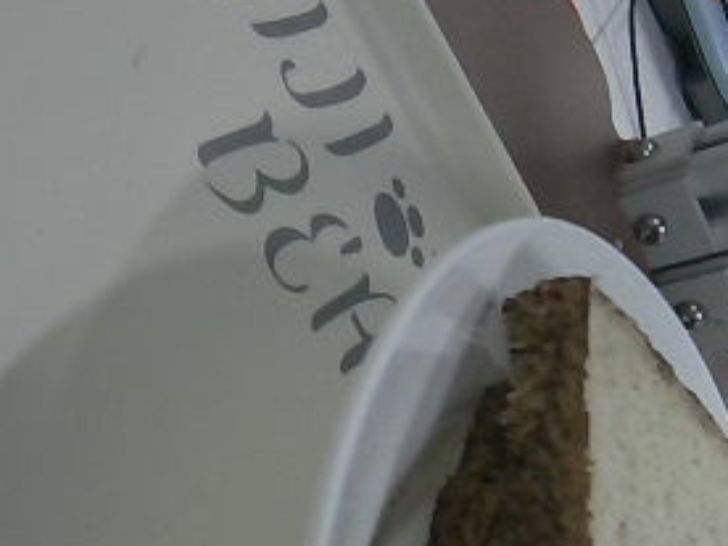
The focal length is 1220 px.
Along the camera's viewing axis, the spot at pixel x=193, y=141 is 0.217 metres out.
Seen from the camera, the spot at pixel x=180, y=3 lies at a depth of 0.225 metres.
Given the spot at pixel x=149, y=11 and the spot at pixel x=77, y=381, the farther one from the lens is the spot at pixel x=149, y=11.
